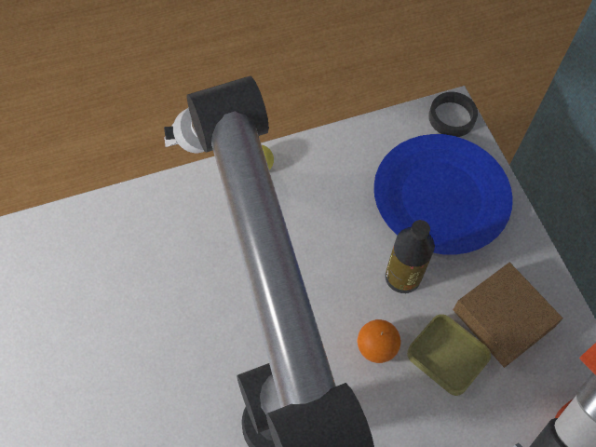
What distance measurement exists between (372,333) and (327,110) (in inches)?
49.76

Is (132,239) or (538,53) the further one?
(538,53)

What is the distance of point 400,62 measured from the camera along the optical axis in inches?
100.99

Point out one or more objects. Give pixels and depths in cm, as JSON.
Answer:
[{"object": "box", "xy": [507, 314], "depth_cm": 136.7}, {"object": "plate", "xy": [444, 192], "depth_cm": 152.7}]

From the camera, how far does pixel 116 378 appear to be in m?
1.341

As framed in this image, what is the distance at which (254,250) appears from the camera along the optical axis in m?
0.991

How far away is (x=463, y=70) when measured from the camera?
255.9cm

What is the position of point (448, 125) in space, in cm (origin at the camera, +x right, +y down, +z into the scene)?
(29.7, -19.4, 157.6)

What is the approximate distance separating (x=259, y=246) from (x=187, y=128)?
0.340 metres

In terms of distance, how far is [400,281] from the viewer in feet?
4.559

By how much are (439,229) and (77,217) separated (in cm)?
67.3

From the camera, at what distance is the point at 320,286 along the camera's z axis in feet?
4.697

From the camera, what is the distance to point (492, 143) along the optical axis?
5.208 ft

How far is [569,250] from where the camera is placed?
6.346ft

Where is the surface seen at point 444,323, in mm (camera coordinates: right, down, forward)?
(258, 176, 1403)

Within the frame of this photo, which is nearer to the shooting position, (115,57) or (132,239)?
(132,239)

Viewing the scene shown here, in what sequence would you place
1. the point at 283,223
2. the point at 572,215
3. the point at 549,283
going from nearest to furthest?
the point at 283,223 → the point at 549,283 → the point at 572,215

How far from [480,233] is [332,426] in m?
0.723
